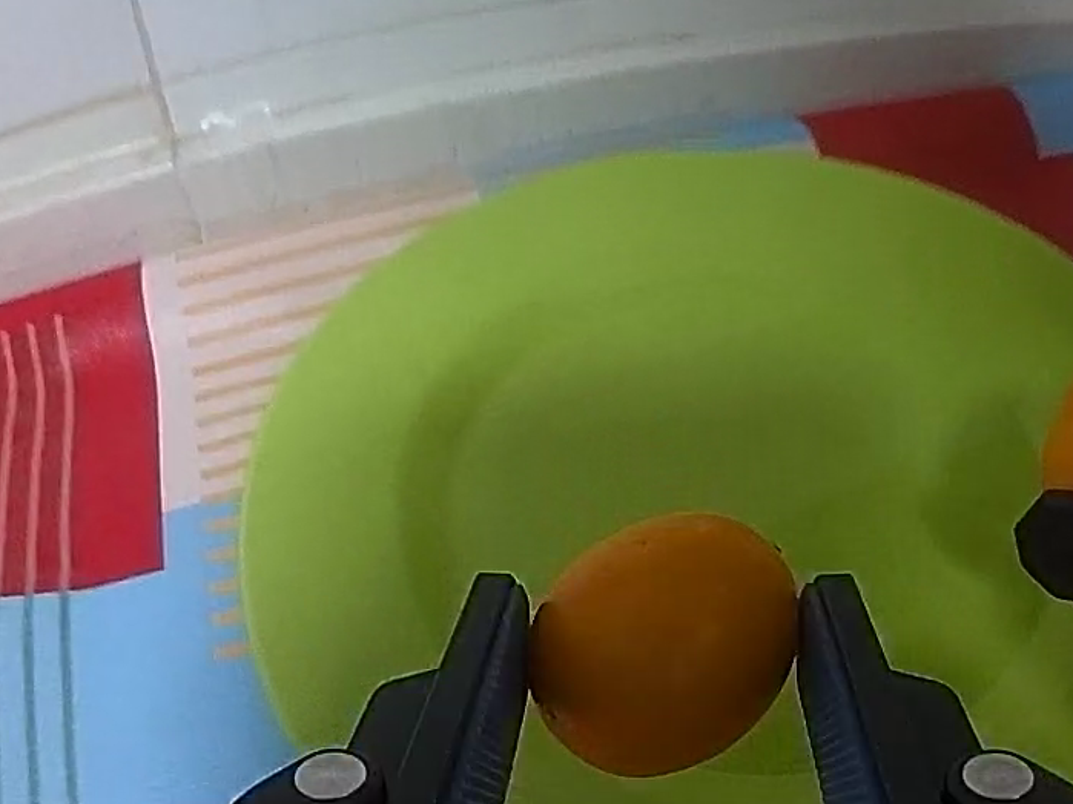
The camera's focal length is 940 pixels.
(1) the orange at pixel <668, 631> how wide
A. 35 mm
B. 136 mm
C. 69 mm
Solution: A
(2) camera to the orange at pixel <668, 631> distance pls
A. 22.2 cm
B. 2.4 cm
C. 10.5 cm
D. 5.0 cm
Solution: C
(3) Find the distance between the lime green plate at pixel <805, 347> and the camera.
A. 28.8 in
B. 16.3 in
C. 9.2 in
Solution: C
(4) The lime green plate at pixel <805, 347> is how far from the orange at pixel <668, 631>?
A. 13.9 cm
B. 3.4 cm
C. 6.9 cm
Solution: A
